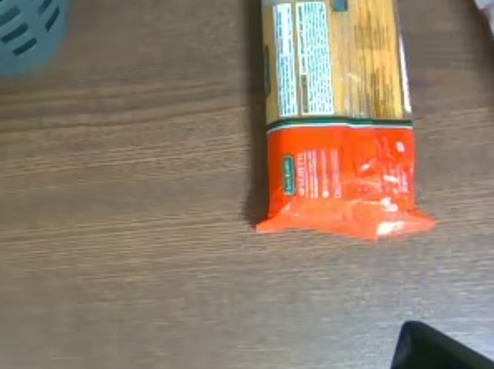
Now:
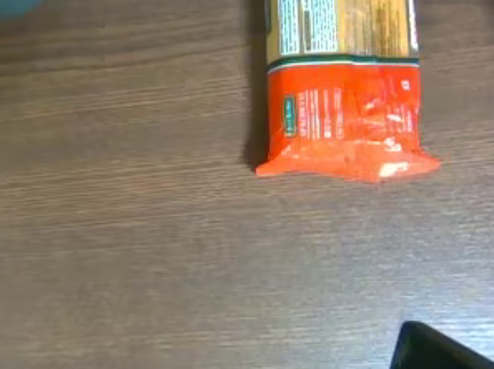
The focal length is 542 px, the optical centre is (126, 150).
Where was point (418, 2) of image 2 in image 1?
[410, 67]
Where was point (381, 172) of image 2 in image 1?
[378, 230]
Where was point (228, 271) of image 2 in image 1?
[230, 327]
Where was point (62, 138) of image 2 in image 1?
[68, 193]
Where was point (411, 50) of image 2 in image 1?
[405, 113]
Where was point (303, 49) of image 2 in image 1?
[301, 111]
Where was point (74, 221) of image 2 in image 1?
[78, 275]
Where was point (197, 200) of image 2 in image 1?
[198, 255]
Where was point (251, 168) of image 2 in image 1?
[252, 225]
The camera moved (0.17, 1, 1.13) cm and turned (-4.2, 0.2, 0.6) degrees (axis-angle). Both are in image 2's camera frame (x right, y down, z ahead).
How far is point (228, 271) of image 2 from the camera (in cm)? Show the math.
Match in image 1: (230, 327)
Lens distortion: small
Corrected for the turn = (230, 327) rotated by (4.2, -0.2, -0.6) degrees = (228, 283)
Disparity in y = 283 − 271 = 12 px
Pixels from centre = 283 − 150 = 133 px
Depth = (focal length × move down − pixels from centre × move ahead) / disparity = (542 × 1 − 133 × 1.13) / 12 = (542 − 150.29) / 12 = 391.71 / 12 = 32.6 cm
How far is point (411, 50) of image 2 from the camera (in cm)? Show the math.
Match in image 1: (405, 113)
Lens distortion: small
Corrected for the turn = (405, 113) rotated by (4.2, -0.2, -0.6) degrees = (404, 70)
Disparity in y = 70 − 50 = 20 px
Pixels from centre = 70 − 150 = -80 px
Depth = (focal length × move down − pixels from centre × move ahead) / disparity = (542 × 1 − (-80) × 1.13) / 20 = (542 − (-90.4)) / 20 = 632.4 / 20 = 31.6 cm
